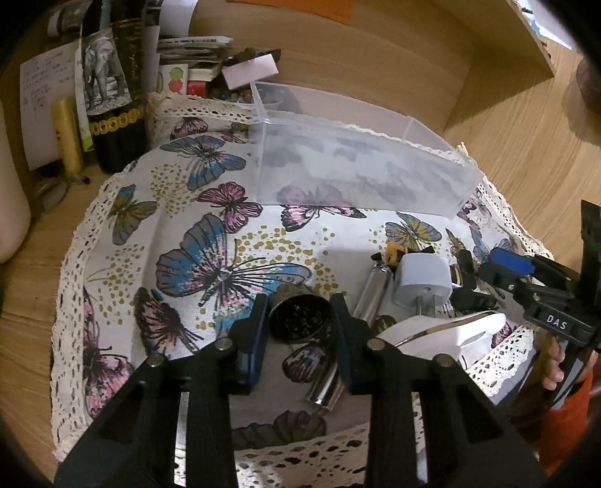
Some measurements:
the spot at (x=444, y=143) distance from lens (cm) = 25.0
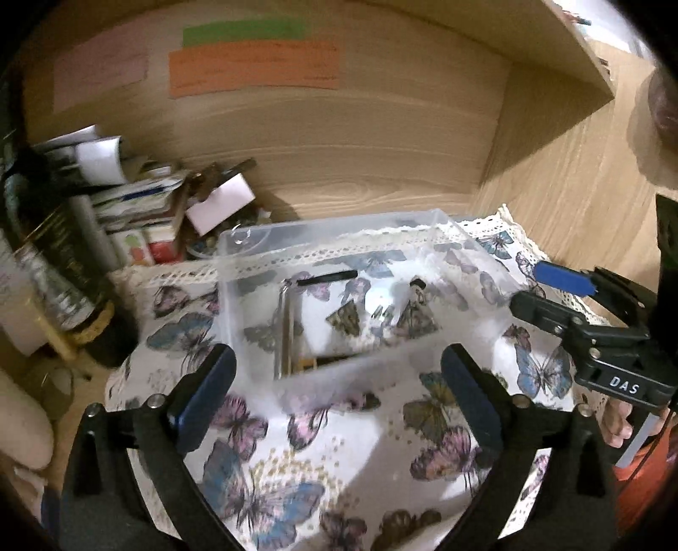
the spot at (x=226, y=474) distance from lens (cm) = 13.5
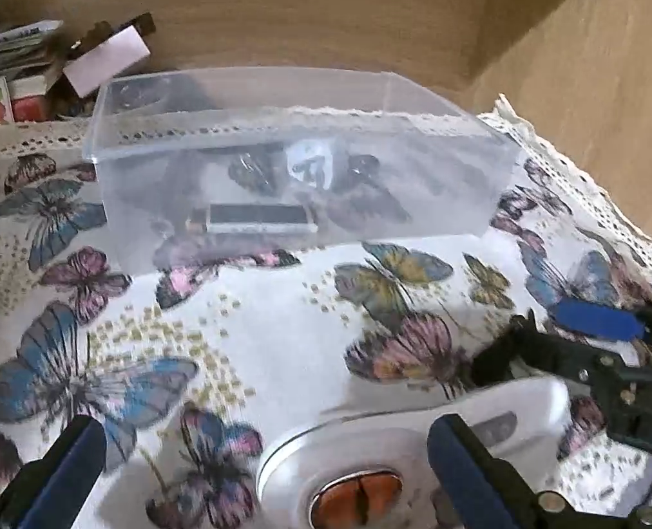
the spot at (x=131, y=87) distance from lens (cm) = 26.0
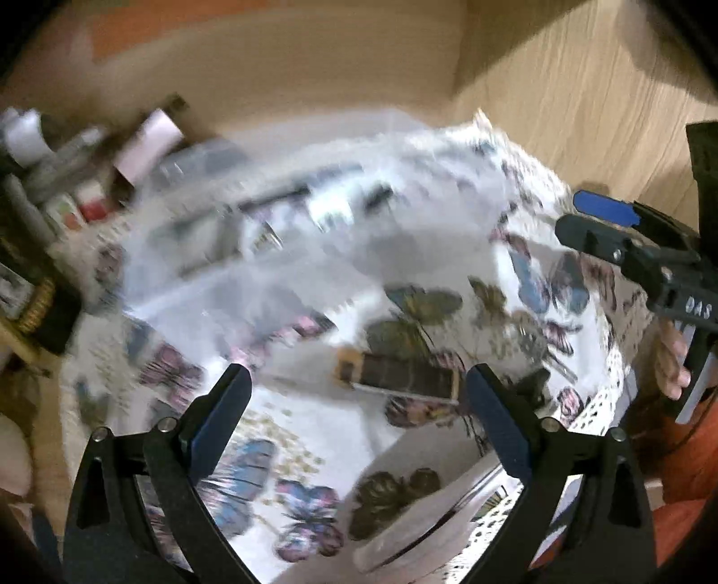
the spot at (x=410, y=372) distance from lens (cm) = 16.4
